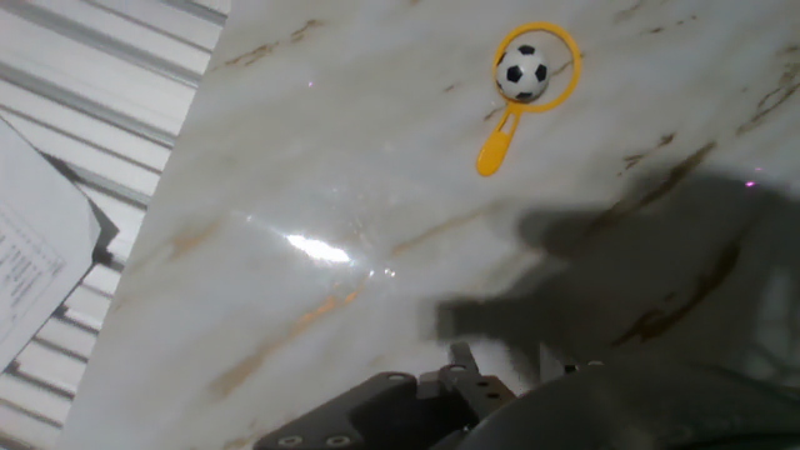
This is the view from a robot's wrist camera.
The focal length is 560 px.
The ball is roughly thirty-three millimetres across.
The camera is separated from the ball by three hundred sixty-three millimetres.
